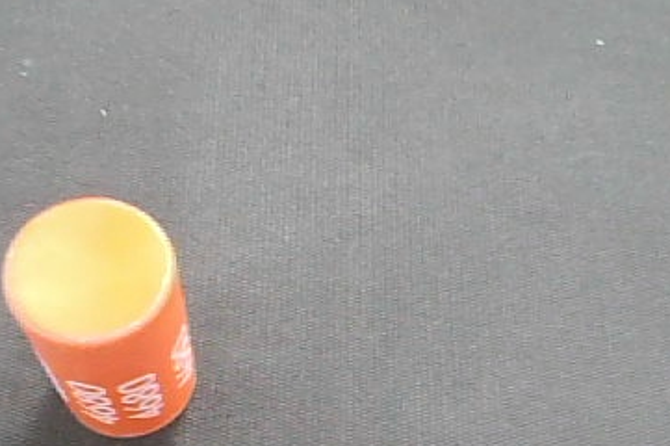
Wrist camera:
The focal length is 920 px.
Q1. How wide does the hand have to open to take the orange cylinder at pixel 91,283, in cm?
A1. 4.4 centimeters.

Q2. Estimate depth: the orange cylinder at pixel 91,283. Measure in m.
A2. 0.248 meters.

